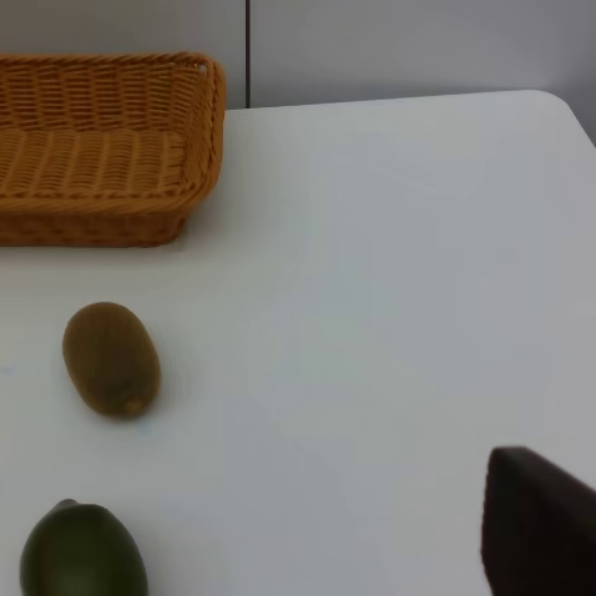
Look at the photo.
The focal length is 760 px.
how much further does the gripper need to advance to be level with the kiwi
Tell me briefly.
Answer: 278mm from the fingertips.
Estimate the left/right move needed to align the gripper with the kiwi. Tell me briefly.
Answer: Best guess: 43mm left.
